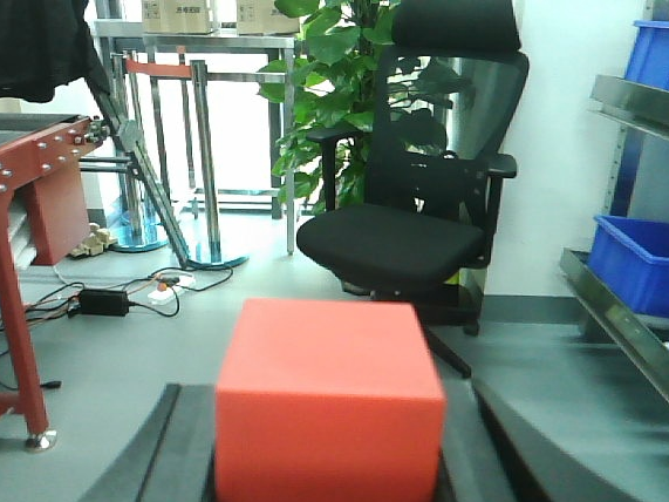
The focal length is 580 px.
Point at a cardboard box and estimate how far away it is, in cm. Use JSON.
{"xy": [258, 17], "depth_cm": 230.3}
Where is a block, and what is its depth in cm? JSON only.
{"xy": [330, 404], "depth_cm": 7.6}
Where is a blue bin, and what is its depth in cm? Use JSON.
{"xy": [661, 55], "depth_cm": 139.6}
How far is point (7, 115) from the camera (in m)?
1.69
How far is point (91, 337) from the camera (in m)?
2.02
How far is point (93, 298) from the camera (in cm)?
213.1
